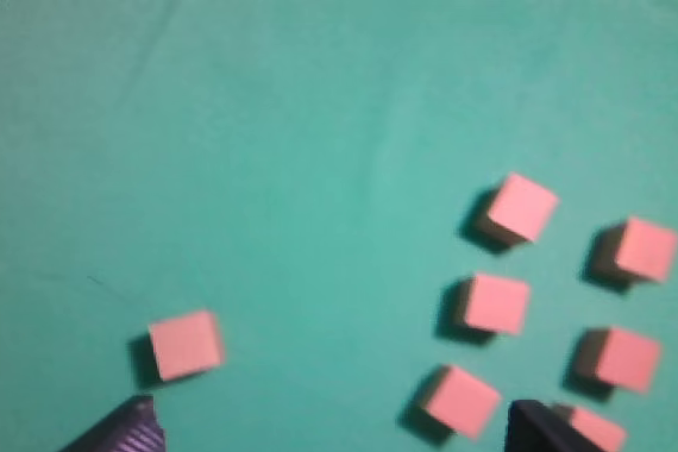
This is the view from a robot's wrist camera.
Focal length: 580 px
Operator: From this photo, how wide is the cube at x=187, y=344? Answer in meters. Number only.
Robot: 0.034
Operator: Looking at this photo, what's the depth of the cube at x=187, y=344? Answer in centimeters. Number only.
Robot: 31.2
